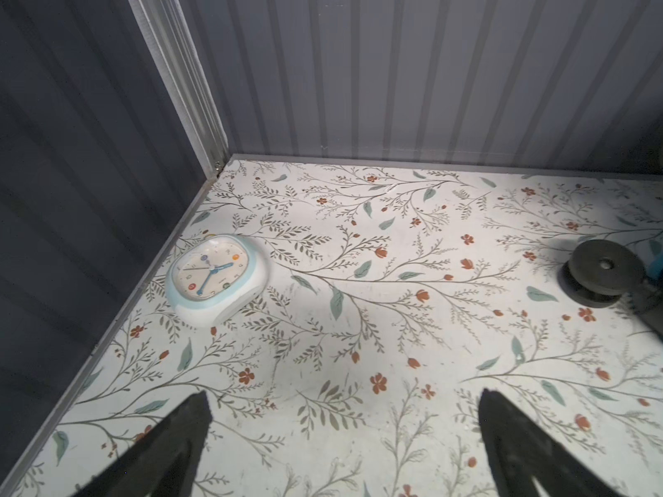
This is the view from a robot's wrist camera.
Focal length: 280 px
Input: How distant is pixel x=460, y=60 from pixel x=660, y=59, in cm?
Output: 24.9 cm
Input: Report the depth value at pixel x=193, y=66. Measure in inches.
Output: 17.6 in
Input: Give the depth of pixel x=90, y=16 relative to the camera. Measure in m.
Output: 0.322 m
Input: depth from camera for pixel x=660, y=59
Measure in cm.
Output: 34.2 cm
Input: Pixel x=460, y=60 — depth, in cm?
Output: 38.4 cm
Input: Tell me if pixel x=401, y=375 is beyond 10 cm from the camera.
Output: yep
